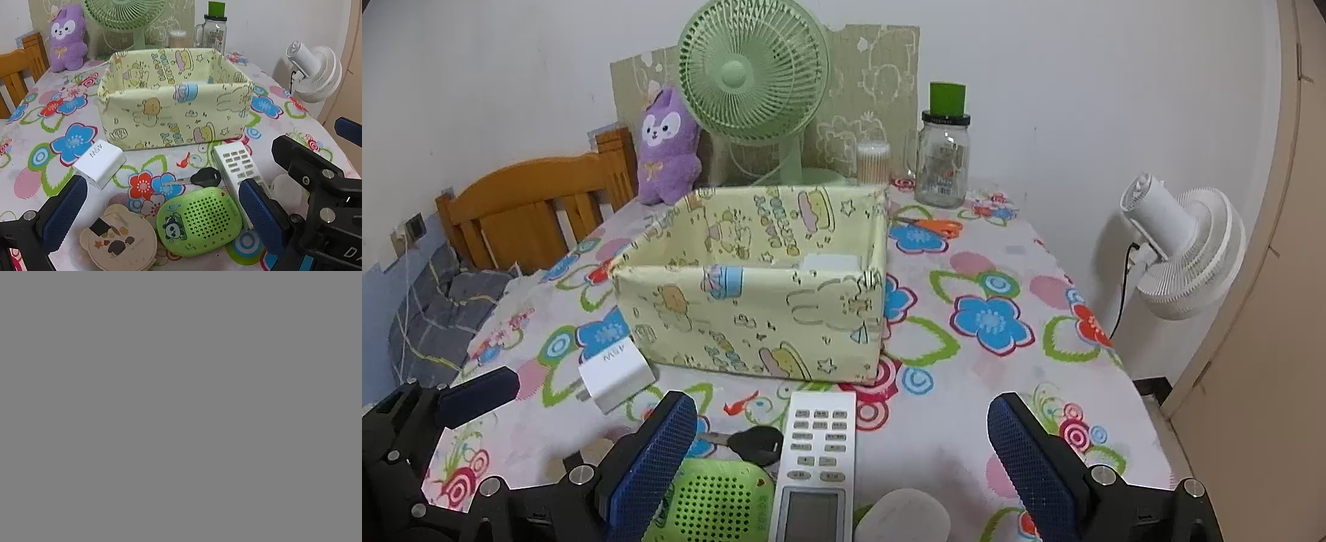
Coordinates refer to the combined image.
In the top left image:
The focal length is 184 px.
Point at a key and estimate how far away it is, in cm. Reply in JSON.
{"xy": [204, 177], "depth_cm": 22.1}
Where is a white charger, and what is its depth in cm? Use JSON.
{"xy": [102, 165], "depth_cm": 21.3}
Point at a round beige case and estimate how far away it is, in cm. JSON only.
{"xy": [119, 246], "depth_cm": 15.2}
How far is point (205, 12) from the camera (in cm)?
56.7
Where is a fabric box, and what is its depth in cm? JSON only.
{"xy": [174, 101], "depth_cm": 20.6}
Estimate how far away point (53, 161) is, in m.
0.246
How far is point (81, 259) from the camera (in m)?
0.142
